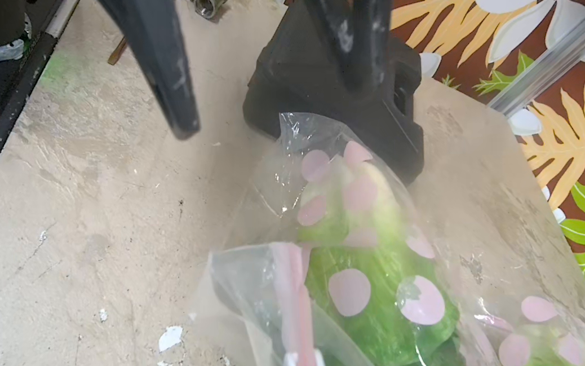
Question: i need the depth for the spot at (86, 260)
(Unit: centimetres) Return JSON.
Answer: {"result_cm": 25.0}

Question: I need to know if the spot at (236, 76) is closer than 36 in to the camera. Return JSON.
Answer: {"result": true}

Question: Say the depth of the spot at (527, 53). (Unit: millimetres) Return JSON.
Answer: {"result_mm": 693}

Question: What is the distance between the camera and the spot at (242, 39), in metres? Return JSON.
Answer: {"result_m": 0.460}

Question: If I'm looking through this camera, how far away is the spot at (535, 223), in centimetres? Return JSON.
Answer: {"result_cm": 55.8}

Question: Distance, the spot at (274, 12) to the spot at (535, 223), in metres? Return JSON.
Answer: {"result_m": 0.481}

